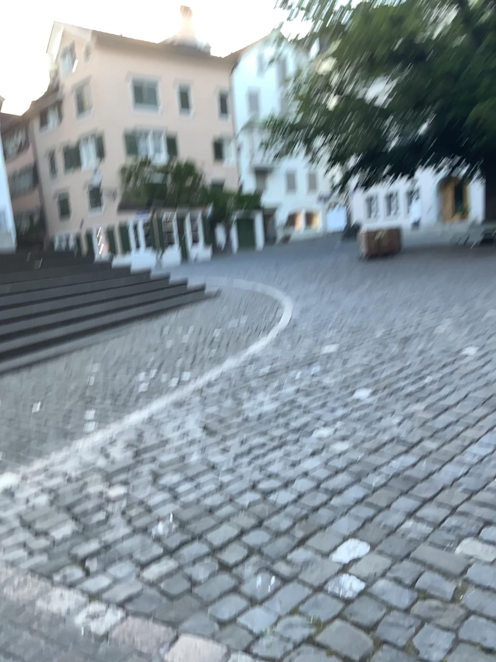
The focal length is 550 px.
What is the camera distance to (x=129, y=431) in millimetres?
3832

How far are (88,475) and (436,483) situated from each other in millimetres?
1966

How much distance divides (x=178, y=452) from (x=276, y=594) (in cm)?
152

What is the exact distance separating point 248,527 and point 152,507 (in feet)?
1.87

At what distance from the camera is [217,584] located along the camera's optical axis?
216cm

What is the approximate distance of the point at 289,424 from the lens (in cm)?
373

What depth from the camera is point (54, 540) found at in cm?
257

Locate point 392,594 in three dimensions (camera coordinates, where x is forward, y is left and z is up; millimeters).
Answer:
(1974, -525, -975)

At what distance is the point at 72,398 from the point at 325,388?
2.08 meters

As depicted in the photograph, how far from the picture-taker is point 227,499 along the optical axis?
2805 mm

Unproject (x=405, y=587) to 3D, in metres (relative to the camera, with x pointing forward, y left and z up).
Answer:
(2.01, -0.58, -0.96)

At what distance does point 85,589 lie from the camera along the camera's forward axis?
215 centimetres

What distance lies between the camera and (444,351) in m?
4.82

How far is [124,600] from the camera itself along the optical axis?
2.07 m

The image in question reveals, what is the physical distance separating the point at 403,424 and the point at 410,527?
47.2 inches

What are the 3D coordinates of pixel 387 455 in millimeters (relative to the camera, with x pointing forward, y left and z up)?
(3125, -801, -748)

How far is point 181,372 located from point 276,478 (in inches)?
82.2

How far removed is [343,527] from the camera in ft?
8.05
